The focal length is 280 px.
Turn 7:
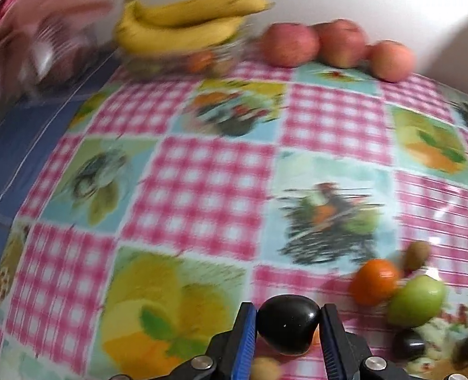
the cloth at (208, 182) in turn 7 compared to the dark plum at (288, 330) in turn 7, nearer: the dark plum
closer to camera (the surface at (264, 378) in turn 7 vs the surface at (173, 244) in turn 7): the surface at (264, 378) in turn 7
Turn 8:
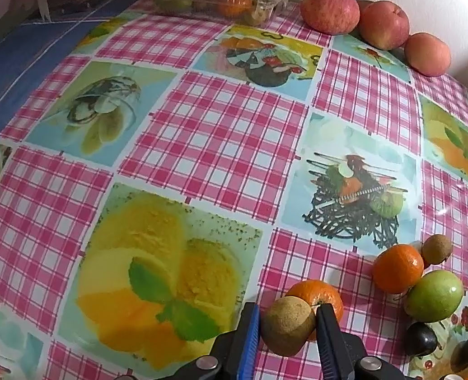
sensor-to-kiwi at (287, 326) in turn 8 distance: 4.0 in
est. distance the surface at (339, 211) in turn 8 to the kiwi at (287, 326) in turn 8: 4.6 in
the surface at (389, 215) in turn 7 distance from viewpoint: 8.8 in
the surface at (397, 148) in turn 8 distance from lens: 9.2 in
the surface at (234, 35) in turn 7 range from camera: 13.4 in
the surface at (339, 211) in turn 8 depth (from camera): 7.8 in
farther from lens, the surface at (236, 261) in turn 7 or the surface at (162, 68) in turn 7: the surface at (162, 68) in turn 7
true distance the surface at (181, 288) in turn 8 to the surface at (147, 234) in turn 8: 1.7 in
